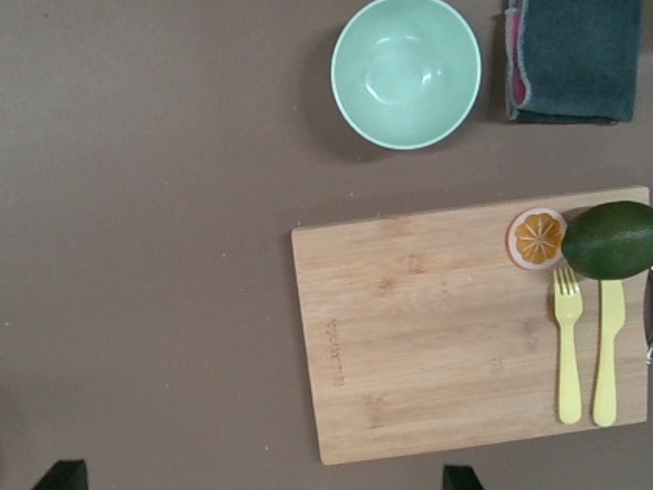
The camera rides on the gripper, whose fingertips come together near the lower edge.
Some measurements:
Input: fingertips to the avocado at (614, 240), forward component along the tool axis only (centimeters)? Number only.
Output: 33.4
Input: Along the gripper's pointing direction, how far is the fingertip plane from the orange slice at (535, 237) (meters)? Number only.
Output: 0.386
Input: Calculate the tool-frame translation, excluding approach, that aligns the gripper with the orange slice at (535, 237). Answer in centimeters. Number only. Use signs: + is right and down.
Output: [21.9, -3.6]
